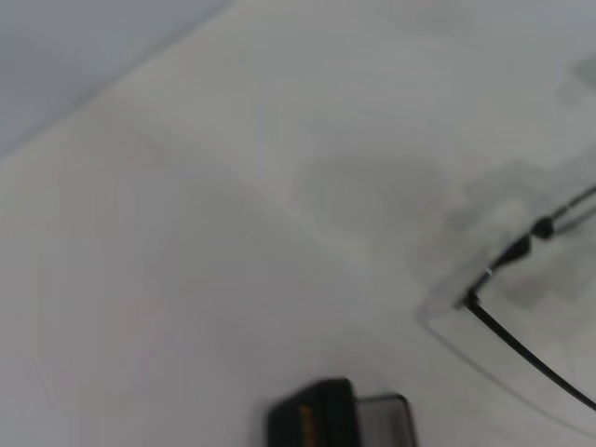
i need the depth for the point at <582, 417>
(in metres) 0.39m or so.
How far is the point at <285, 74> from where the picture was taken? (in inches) The camera is 20in from the point at <285, 74>.
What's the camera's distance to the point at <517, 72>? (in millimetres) Close to 494mm.
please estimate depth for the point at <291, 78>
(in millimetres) Depth: 503mm.
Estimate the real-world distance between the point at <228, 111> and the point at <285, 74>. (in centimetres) About 6cm.
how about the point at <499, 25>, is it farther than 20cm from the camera yes
